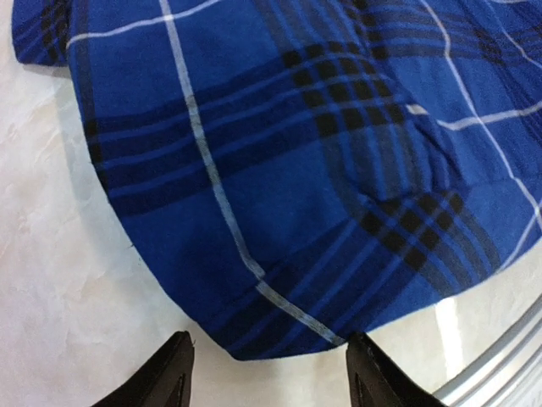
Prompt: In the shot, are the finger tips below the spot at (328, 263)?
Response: yes

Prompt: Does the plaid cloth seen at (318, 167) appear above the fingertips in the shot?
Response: yes

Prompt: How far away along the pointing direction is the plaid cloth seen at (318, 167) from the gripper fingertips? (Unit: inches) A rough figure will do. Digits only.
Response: 1

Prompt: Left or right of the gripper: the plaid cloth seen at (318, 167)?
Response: right

